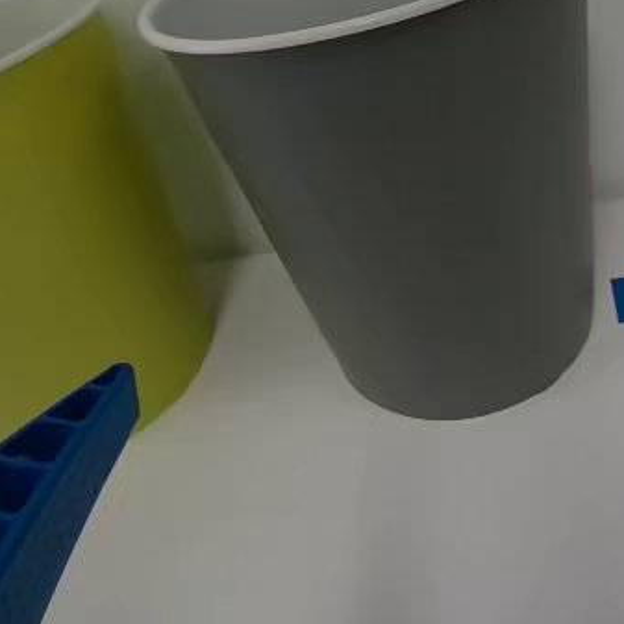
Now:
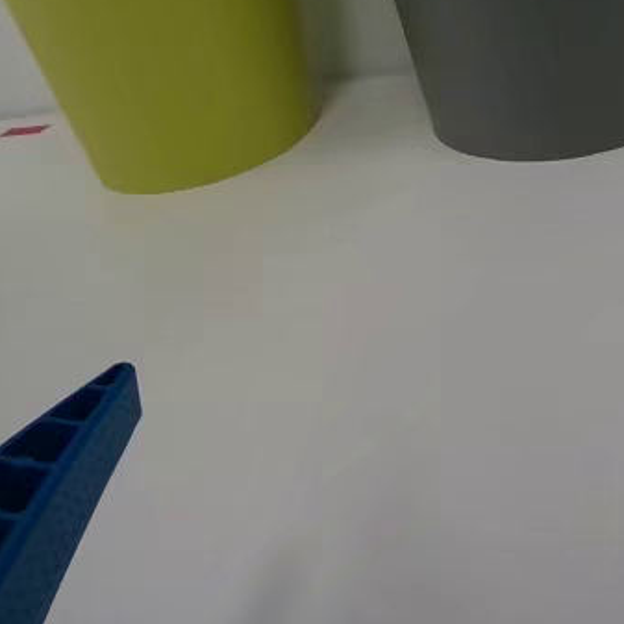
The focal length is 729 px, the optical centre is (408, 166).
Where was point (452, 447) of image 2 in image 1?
out of view
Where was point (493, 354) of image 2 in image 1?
out of view
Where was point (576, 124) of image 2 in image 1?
[485, 389]
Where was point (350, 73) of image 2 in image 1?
[243, 249]
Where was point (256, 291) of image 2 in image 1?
out of view
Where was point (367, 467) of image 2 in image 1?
out of view
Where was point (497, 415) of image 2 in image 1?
out of view
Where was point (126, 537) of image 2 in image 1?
out of view
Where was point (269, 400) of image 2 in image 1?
out of view
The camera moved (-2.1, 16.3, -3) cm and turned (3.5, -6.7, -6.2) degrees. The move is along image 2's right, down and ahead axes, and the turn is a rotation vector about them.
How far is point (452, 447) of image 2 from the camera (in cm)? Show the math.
In image 1: out of view, so can't triangulate
Estimated depth ≈ 23.1 cm
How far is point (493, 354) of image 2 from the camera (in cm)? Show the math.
In image 1: out of view, so can't triangulate
Estimated depth ≈ 26.7 cm
